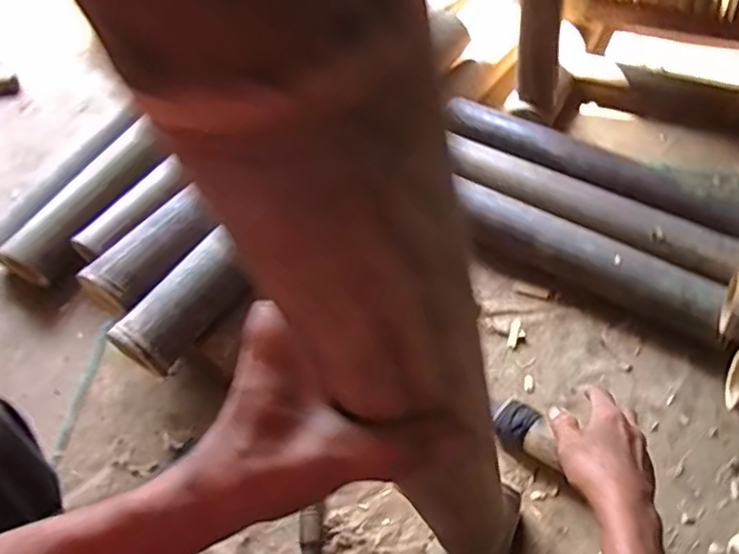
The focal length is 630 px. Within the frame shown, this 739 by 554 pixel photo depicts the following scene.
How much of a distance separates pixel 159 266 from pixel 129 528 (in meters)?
0.569

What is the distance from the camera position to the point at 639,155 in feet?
3.183

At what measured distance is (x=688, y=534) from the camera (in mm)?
643

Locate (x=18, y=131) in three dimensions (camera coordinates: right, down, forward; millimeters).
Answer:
(-623, -264, 1273)

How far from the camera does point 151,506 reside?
302 mm

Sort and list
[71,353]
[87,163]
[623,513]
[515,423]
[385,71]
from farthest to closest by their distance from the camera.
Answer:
[87,163], [71,353], [515,423], [623,513], [385,71]

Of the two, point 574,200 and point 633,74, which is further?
point 633,74

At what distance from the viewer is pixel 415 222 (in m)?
0.165

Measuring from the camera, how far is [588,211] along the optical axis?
33.25 inches

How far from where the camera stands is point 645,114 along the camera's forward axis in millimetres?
1021

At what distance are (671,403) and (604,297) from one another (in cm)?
16.3

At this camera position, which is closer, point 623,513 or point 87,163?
point 623,513

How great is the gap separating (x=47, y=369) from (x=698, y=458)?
34.18 inches

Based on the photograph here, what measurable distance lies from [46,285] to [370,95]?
99.8 cm

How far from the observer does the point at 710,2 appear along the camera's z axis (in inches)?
38.00

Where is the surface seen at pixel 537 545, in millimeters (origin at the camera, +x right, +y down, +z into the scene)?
(186, 296, 667)

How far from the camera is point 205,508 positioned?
0.976 ft

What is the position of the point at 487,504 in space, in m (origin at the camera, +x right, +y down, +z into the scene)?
(0.088, 0.167, 0.452)

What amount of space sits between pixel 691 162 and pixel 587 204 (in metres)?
0.237

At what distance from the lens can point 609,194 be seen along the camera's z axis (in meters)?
0.849

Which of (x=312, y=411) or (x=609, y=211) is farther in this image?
(x=609, y=211)

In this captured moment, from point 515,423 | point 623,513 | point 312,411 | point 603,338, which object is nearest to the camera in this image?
point 312,411

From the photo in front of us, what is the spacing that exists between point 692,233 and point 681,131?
0.291 m
